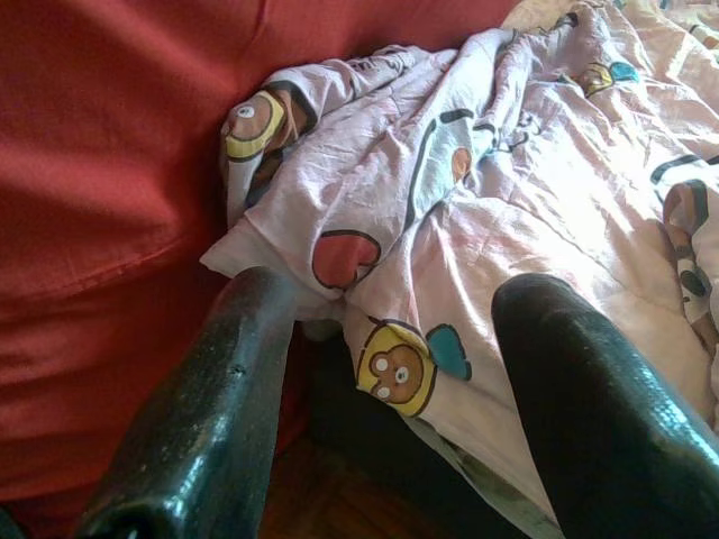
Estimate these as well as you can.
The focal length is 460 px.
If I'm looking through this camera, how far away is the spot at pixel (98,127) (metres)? Approx. 0.233 m.
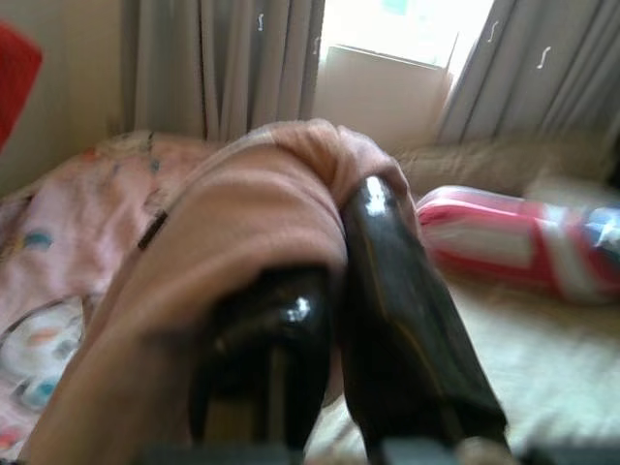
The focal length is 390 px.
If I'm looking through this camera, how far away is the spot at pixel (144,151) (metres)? Approx. 1.075 m.
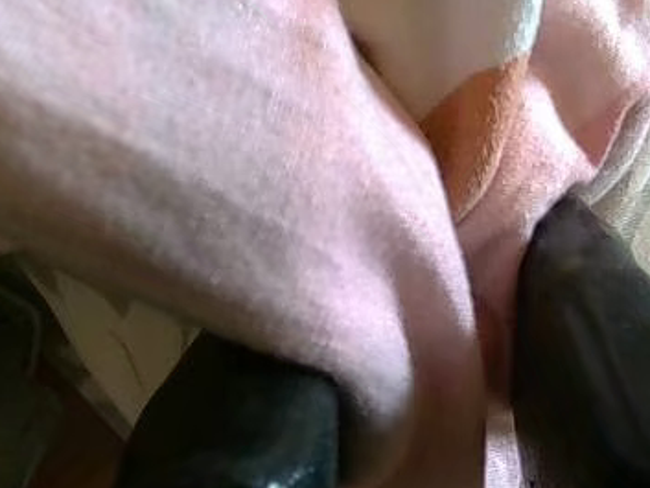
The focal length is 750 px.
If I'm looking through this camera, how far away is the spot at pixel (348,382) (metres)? Approx. 0.063 m.
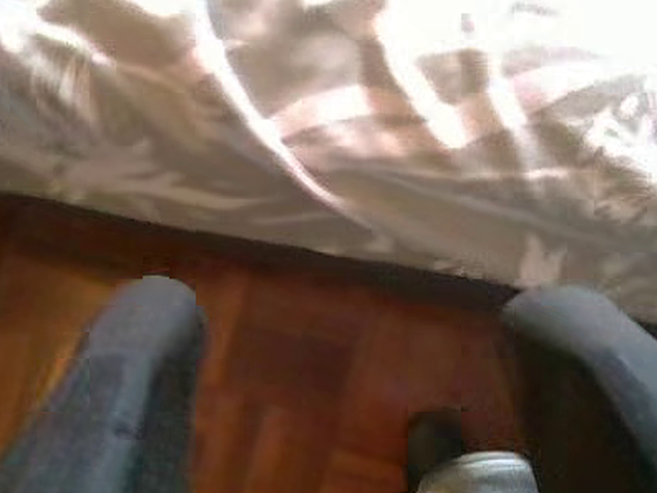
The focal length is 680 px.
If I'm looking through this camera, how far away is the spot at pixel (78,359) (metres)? Approx. 0.074 m.
